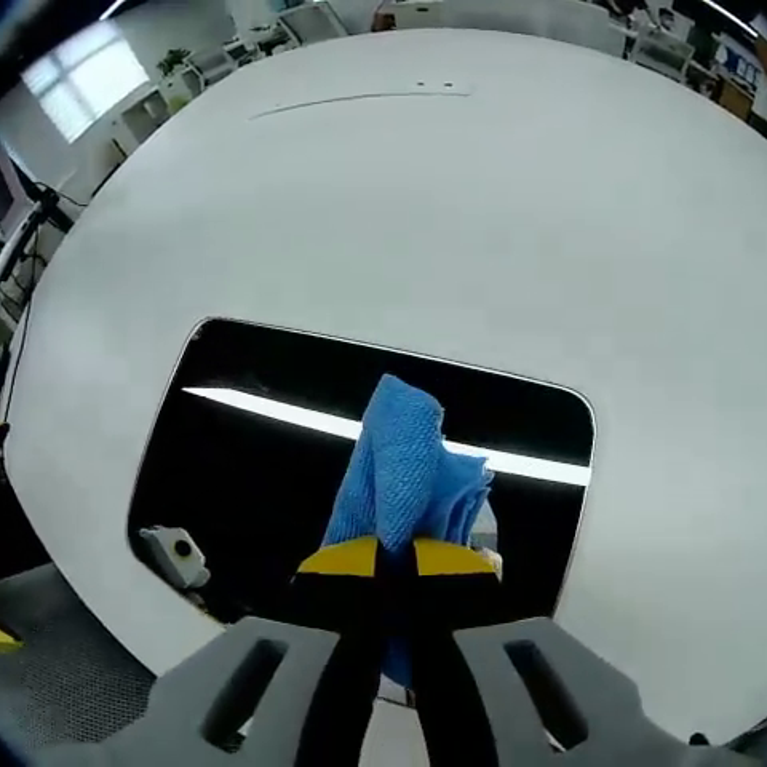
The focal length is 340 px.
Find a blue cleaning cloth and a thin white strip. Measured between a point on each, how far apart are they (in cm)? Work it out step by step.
Blue cleaning cloth: at (406, 488), depth: about 9.9 cm
Thin white strip: at (502, 462), depth: about 12.9 cm
Gap in the image plane: about 4.3 cm
Depth gap = 12.9 - 9.9 = 3.0 cm
Total distance = sqrt(gap in the image plane^2 + depth gap^2) = sqrt(4.3^2 + 3.0^2) = 5.2 cm
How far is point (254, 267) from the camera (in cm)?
20.6
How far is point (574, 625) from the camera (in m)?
0.10
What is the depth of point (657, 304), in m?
0.14
